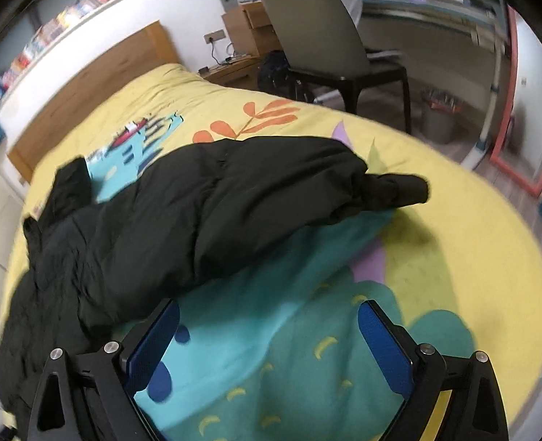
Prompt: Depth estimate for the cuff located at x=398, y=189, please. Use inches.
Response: Around 5.4 inches.

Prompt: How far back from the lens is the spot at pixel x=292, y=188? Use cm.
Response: Around 13.8 centimeters.

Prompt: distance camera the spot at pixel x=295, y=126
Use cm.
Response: Around 32.9 centimeters.

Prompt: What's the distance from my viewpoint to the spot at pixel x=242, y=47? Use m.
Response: Around 1.341 meters.

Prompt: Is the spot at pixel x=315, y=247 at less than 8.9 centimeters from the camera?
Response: No.

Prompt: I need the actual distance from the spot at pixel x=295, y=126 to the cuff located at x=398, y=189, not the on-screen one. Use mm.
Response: Around 236 millimeters.

